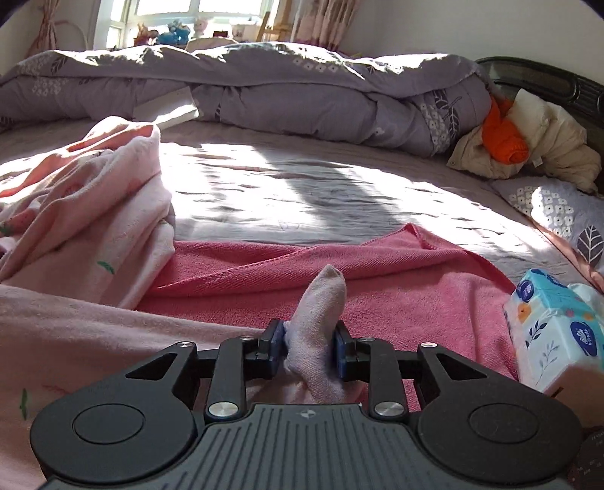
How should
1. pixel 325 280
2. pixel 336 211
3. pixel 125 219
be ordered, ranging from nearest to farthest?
pixel 325 280 → pixel 125 219 → pixel 336 211

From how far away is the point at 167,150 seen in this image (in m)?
0.381

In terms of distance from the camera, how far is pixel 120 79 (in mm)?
467

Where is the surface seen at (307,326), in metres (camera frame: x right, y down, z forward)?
(0.000, 0.029, 0.118)

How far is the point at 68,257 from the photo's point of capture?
0.386ft

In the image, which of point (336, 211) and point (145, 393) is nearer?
point (145, 393)

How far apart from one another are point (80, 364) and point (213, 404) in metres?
0.097

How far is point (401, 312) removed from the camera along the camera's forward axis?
19.4cm

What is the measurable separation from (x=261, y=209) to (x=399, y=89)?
0.568m

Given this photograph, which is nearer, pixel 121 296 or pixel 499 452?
pixel 499 452

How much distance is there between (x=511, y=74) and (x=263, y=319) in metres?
1.252

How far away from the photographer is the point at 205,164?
1.175 ft

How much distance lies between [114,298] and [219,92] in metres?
0.580

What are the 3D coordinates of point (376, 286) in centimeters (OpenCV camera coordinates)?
(5.3, 2.1, 21.5)

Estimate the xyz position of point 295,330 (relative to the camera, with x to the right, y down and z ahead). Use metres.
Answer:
(-0.006, 0.031, 0.120)

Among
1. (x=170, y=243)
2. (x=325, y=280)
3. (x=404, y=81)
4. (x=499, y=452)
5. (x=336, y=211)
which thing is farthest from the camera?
(x=404, y=81)

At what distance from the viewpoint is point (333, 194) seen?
36.4cm

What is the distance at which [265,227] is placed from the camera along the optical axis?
0.264 meters

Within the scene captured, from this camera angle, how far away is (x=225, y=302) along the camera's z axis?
171 mm

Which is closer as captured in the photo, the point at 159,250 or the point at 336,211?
the point at 159,250

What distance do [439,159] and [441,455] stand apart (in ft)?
2.729

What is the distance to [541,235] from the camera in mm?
449

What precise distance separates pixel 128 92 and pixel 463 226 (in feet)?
2.455
